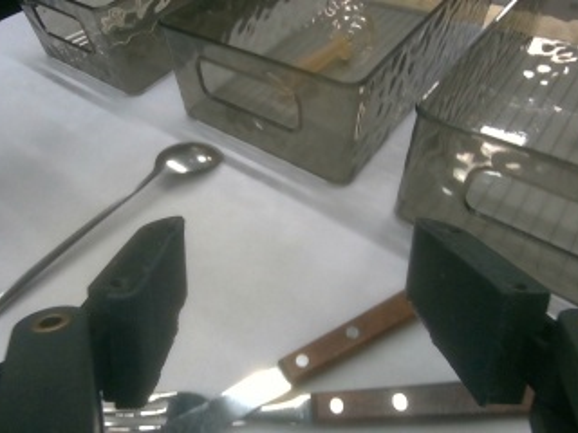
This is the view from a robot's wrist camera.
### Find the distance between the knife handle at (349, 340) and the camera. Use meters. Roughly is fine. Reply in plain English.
That's 0.18 m.

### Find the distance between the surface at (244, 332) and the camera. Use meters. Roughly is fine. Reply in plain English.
That's 0.20 m.

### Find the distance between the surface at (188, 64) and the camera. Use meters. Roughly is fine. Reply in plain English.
That's 0.26 m.

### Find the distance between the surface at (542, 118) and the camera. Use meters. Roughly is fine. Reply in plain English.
That's 0.29 m.

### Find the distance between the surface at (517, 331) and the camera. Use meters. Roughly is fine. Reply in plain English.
That's 0.07 m.

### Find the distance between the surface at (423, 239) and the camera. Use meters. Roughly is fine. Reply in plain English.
That's 0.10 m.

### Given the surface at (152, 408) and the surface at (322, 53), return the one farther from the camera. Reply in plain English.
Looks like the surface at (322, 53).

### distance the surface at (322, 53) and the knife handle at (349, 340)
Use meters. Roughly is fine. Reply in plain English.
0.24 m

